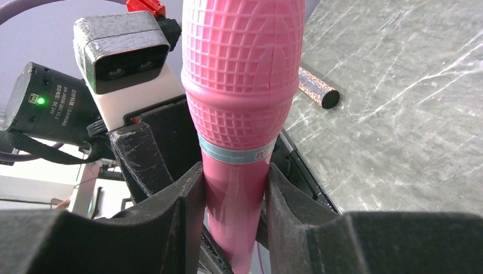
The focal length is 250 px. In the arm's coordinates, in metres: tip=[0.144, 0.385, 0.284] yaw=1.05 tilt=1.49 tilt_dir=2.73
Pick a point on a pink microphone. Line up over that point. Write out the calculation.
Pink microphone: at (244, 33)
Going straight down, the gripper lands at: (438, 224)
Gap right in the image ≈ 0.077 m (as if seen from straight overhead; perspective puts the point's pixel left of the landing spot)
Gap up in the image ≈ 0.001 m
Image right, in the arm's axes = (cos(yaw), sin(yaw)) = (cos(1.05), sin(1.05)) = (0.498, 0.867)
Image up, in the arm's axes = (-sin(yaw), cos(yaw)) = (-0.867, 0.498)
Move = gap right · image right + gap up · image up = 0.077 · (0.498, 0.867) + 0.001 · (-0.867, 0.498) = (0.037, 0.067) m
New position = tip + move = (0.144, 0.385) + (0.037, 0.067) = (0.181, 0.452) m
Distance to move = √(0.037² + 0.067²) = 0.077 m
Lined up to begin with (within 0.02 m)? 0.077 ≥ 0.02, so no
